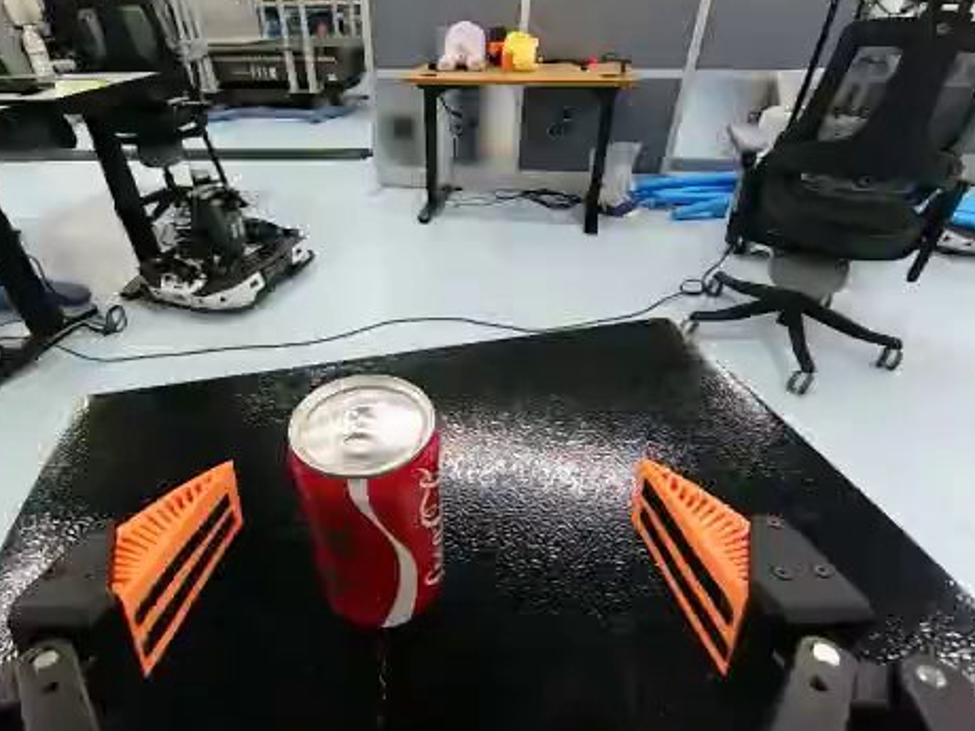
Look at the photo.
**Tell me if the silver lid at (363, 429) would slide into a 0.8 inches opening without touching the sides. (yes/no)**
No.

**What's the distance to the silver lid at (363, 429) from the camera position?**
7.2 inches.

